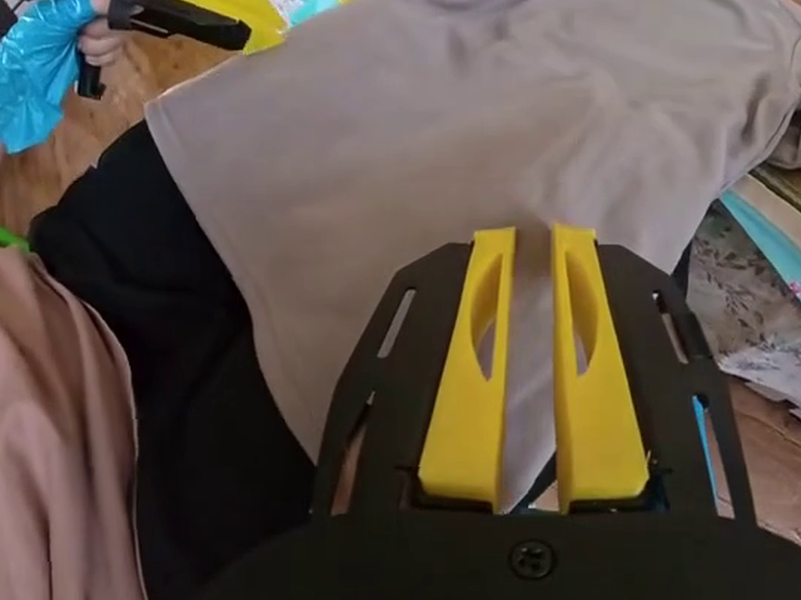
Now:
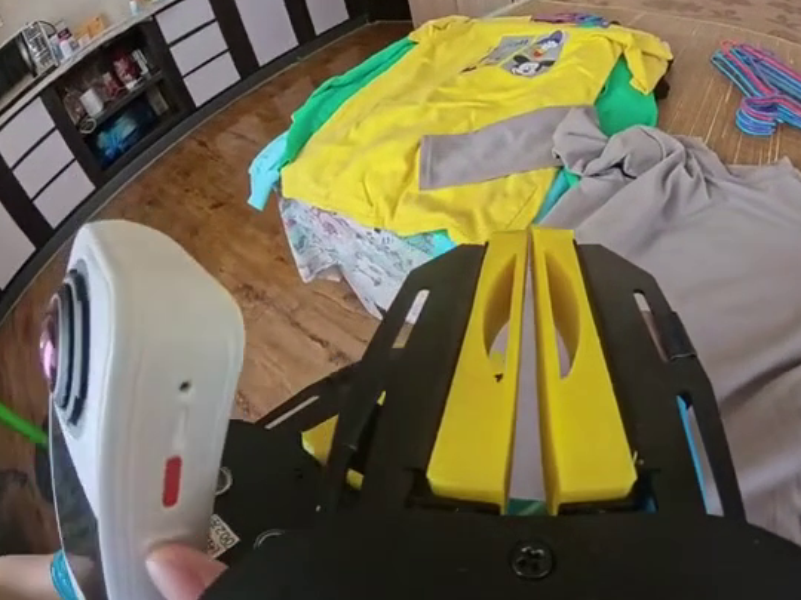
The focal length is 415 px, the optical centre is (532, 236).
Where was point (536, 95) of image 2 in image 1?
out of view
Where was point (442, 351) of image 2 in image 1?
on the gripper
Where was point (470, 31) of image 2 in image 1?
out of view
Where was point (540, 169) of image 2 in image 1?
out of view
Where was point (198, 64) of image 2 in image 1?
out of view
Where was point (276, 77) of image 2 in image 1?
out of view
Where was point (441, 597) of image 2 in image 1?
on the gripper
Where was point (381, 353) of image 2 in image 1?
on the gripper
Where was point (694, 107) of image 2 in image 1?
out of view
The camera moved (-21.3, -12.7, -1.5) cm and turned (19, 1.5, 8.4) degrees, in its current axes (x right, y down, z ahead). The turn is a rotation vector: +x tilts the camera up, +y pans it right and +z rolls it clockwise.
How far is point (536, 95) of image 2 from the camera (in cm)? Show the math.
Match in image 1: out of view, so can't triangulate
Estimated depth ~ 70.9 cm
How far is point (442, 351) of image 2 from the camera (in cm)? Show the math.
Match in image 1: it moves with the camera, so can't triangulate
Estimated depth ~ 8.0 cm
